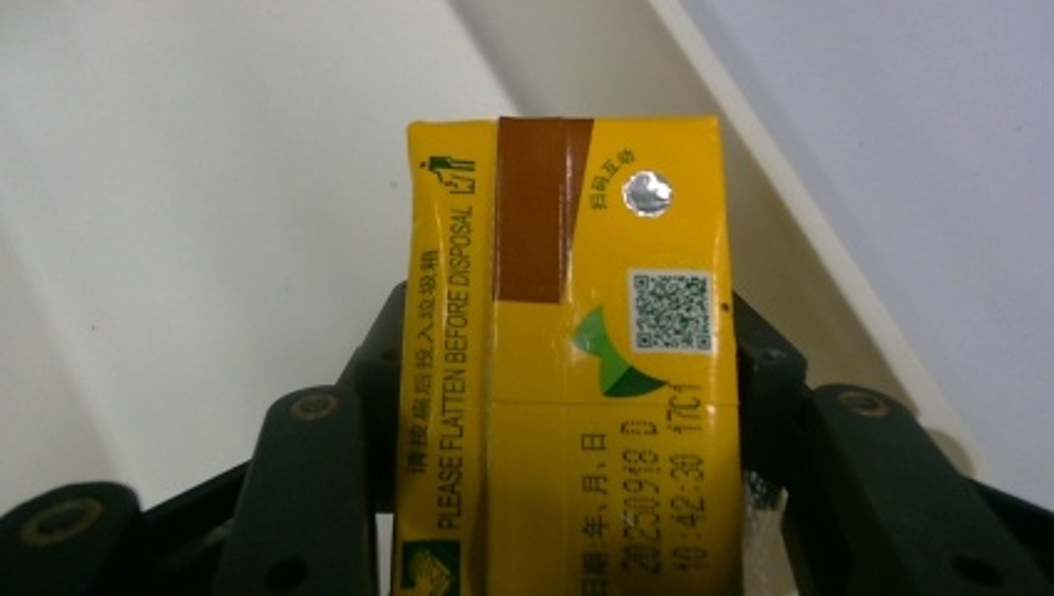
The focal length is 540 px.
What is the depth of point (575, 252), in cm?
7.4
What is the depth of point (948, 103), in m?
0.175
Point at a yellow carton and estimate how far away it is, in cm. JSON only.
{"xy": [612, 420], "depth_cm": 7.0}
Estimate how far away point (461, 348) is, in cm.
7.4
